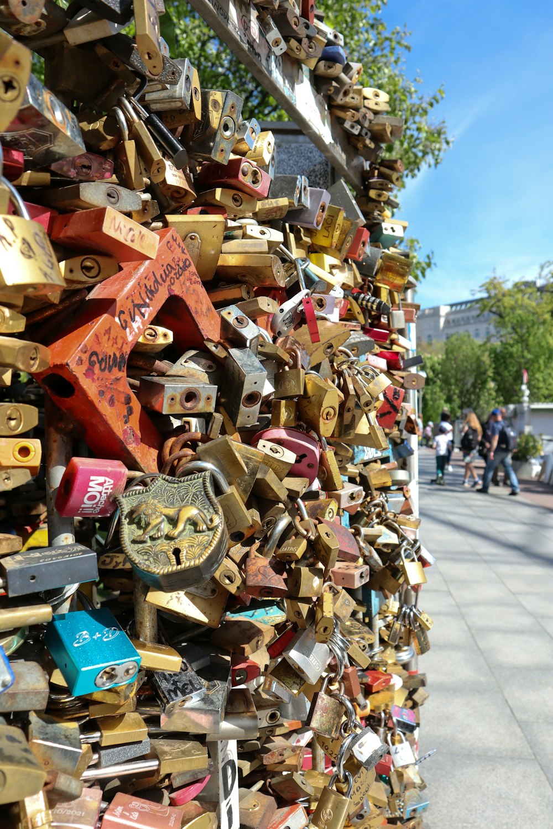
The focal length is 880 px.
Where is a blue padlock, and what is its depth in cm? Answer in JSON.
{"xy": [91, 651], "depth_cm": 44.7}
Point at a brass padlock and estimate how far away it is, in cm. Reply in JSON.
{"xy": [173, 530], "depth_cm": 44.8}
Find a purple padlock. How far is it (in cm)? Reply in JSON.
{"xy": [296, 446], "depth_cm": 57.5}
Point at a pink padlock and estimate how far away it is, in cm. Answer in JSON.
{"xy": [90, 487], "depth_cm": 45.9}
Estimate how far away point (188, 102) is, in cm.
53.3
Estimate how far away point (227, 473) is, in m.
0.502
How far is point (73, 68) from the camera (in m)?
0.479
